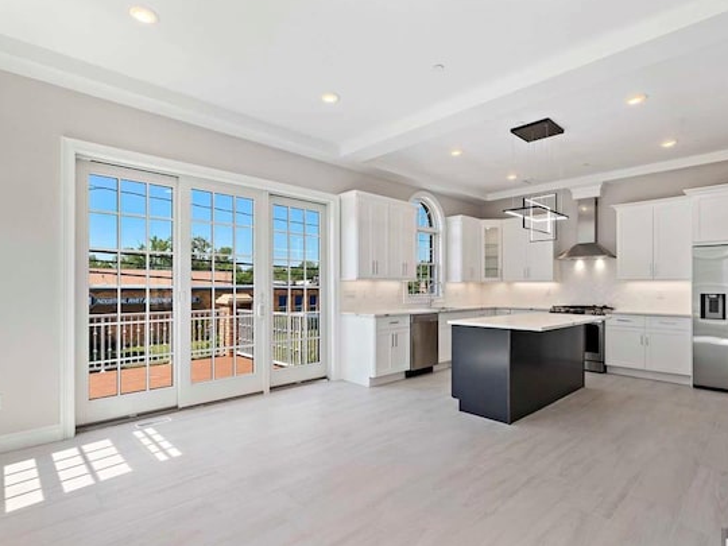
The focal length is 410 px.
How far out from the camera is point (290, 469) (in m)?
2.89

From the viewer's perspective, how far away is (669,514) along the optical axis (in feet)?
7.46

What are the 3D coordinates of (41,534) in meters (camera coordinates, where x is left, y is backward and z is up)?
(1.69, -2.19, -1.37)

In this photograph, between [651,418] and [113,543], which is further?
[651,418]

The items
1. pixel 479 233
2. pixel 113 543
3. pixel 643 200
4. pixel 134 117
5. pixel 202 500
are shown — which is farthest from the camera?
pixel 479 233

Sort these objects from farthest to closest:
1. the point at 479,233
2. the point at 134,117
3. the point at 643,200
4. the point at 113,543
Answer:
the point at 479,233, the point at 643,200, the point at 134,117, the point at 113,543

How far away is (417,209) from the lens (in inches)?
257

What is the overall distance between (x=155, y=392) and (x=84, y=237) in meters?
1.61

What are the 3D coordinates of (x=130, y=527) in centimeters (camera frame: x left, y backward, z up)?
(126, -224, -137)

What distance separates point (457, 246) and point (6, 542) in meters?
6.45

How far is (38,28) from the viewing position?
2.98 meters

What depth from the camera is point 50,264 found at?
3440 millimetres

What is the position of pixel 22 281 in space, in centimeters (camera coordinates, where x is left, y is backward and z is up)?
(268, -332, -7)

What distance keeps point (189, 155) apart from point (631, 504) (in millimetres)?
4632

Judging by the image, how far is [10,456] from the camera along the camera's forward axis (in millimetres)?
3142

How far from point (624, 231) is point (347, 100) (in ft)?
15.2

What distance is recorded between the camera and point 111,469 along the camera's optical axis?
2923 mm

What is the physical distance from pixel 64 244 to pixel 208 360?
175 centimetres

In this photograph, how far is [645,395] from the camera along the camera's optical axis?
15.6ft

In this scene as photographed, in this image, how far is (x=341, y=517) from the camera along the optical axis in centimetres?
230

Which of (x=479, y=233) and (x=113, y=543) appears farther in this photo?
(x=479, y=233)

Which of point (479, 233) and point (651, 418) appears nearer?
point (651, 418)

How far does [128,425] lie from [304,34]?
11.9 feet
